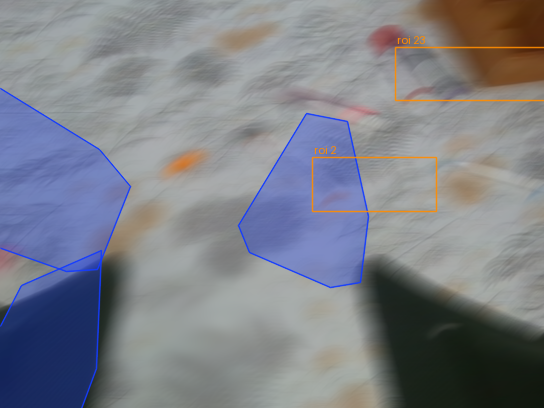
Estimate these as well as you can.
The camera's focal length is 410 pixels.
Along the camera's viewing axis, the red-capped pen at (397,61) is 51.2cm out.
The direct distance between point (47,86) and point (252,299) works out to 32.4cm.
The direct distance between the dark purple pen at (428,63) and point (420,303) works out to 48.5cm.
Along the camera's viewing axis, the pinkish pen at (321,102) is 46.7cm out.
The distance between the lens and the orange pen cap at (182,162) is 41.2cm.
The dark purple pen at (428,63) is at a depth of 51.7cm.
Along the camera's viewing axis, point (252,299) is 36.9cm out.
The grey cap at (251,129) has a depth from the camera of 44.2cm.
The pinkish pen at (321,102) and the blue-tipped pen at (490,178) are 19.9cm apart.
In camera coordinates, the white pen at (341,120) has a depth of 46.2cm.
